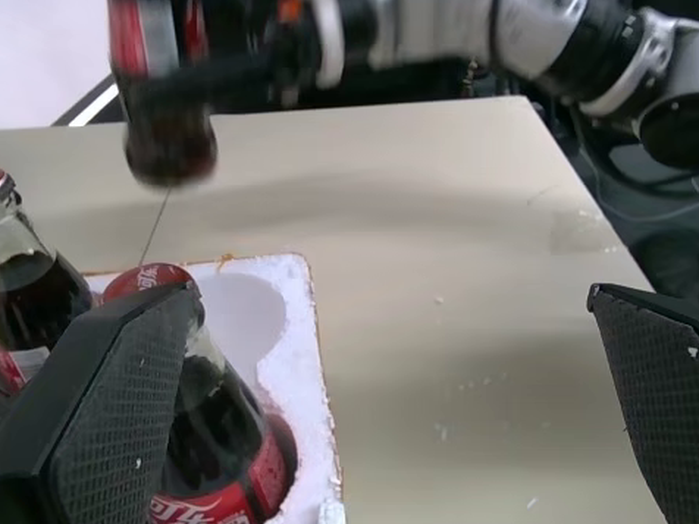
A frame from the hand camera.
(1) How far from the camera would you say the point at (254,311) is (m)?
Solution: I'd estimate 0.282 metres.
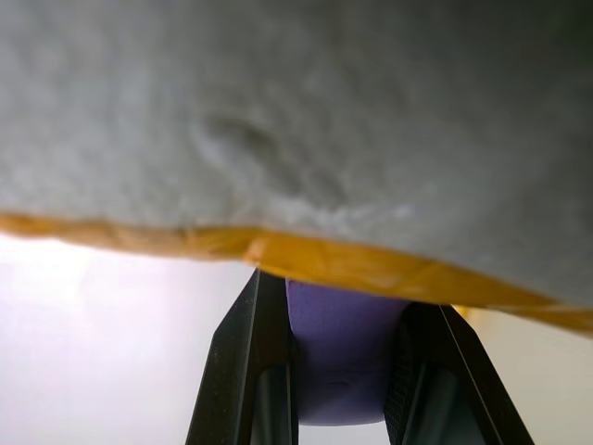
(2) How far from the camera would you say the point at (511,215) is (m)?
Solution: I'd estimate 0.052 metres.
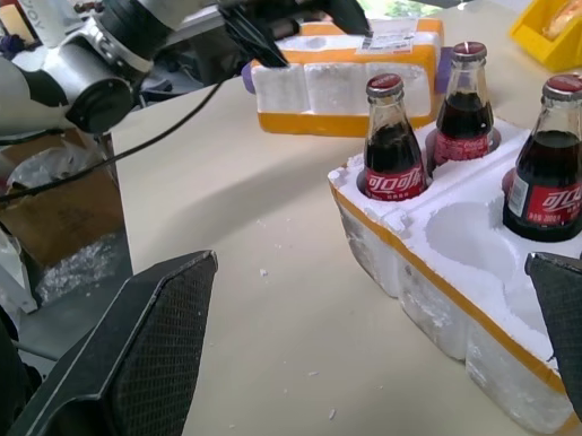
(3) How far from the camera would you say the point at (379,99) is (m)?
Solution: I'd estimate 0.324 metres.
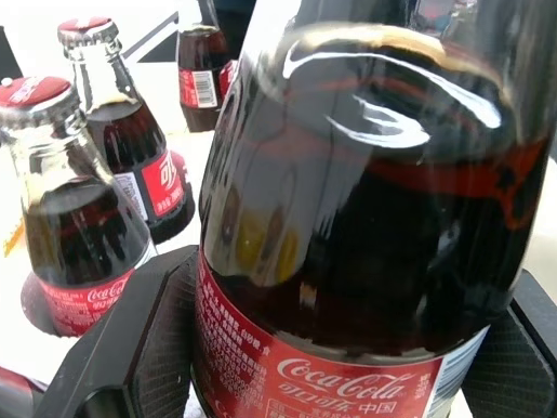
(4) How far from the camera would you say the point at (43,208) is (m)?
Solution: I'd estimate 0.159 metres.
